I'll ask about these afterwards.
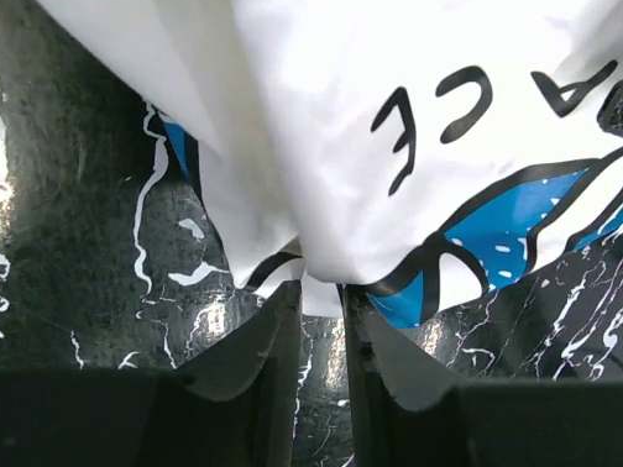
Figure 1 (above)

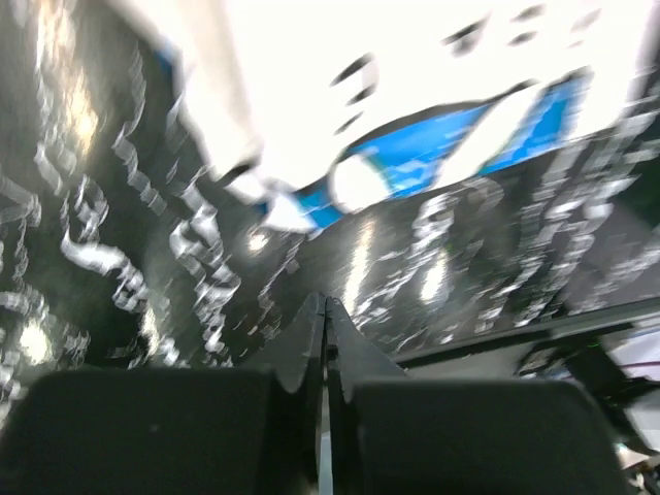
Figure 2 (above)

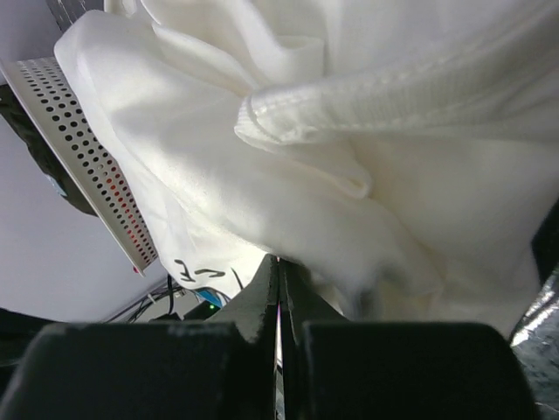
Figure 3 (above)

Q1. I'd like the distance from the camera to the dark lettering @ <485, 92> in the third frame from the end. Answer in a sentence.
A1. The dark lettering @ <485, 92> in the third frame from the end sits 5.6 inches from the camera.

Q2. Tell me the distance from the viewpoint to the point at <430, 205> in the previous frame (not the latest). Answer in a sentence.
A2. The camera depth at the point at <430, 205> in the previous frame (not the latest) is 11.4 inches.

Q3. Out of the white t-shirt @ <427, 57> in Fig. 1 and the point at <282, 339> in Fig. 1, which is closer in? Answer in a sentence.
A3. Between the white t-shirt @ <427, 57> in Fig. 1 and the point at <282, 339> in Fig. 1, the one more in the foreground is the point at <282, 339> in Fig. 1.

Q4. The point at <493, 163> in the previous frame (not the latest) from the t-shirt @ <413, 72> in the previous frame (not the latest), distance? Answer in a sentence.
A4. The straight-line distance between the point at <493, 163> in the previous frame (not the latest) and the t-shirt @ <413, 72> in the previous frame (not the latest) is 4.0 inches.

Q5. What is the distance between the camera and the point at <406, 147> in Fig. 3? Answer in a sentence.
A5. The z-distance from the camera to the point at <406, 147> in Fig. 3 is 3.5 inches.

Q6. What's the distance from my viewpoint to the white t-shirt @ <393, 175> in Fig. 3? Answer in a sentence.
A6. Seen from the camera, the white t-shirt @ <393, 175> in Fig. 3 lies at a depth of 3.7 inches.

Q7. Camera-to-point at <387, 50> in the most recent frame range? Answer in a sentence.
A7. The point at <387, 50> in the most recent frame lies at roughly 3.2 inches from the camera.

